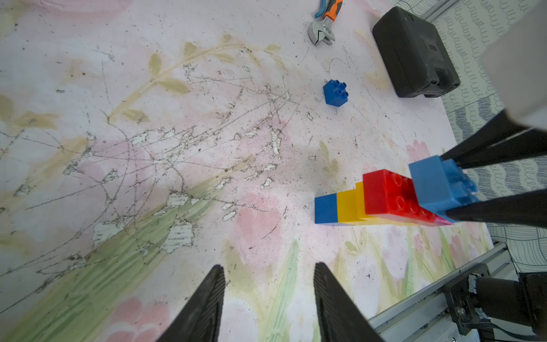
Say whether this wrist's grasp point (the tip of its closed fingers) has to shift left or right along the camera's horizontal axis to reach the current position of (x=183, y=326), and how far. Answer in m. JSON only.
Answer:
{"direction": "left", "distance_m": 0.027}

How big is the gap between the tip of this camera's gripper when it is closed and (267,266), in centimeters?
11.7

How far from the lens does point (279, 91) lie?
27.6 cm

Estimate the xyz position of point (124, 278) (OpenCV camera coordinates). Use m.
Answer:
(-0.111, 0.080, 0.146)

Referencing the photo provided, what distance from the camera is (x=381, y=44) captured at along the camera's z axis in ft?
1.532

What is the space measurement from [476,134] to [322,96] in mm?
219

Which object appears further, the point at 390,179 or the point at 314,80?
the point at 314,80

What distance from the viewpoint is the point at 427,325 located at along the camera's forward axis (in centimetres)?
29.9

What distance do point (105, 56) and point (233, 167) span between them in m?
0.154

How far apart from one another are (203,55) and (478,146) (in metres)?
0.267

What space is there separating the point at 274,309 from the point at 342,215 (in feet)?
0.374

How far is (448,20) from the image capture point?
66.4cm

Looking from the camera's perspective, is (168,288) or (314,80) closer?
(168,288)

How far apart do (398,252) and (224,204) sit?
0.967 feet

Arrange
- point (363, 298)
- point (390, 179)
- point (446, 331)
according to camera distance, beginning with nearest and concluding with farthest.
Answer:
point (390, 179)
point (363, 298)
point (446, 331)

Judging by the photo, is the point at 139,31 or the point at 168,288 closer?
the point at 168,288

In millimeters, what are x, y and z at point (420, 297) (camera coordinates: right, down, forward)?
(242, 198, 308)

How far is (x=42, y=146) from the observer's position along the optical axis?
0.144 m

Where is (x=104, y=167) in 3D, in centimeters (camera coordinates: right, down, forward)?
(-13.6, 0.1, 15.8)

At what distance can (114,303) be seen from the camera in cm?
14.1

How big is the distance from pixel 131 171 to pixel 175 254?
7.7 cm

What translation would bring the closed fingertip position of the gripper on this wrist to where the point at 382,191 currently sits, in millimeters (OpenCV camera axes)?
(84, -33, 48)

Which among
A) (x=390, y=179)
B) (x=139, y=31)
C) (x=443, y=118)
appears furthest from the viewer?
(x=443, y=118)

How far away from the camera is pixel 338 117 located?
12.84 inches

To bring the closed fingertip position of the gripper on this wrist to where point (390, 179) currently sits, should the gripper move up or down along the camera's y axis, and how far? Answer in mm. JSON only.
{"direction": "up", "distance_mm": 41}

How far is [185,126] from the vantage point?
0.199 meters

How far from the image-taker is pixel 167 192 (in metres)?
0.175
